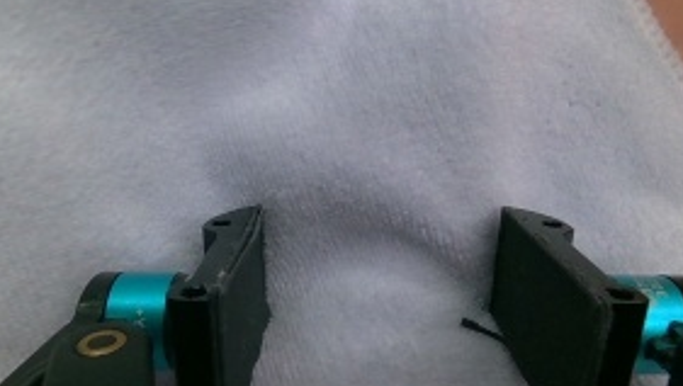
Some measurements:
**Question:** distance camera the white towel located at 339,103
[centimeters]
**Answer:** 12.0

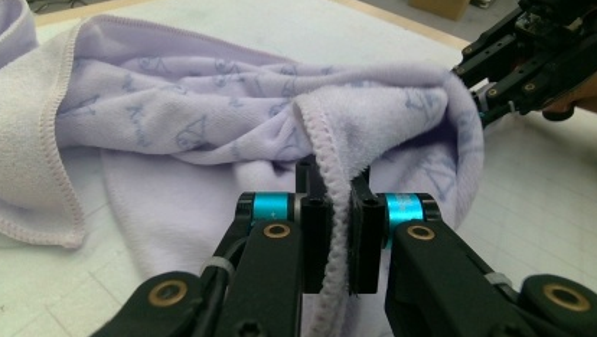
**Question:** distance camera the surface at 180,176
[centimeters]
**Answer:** 18.8

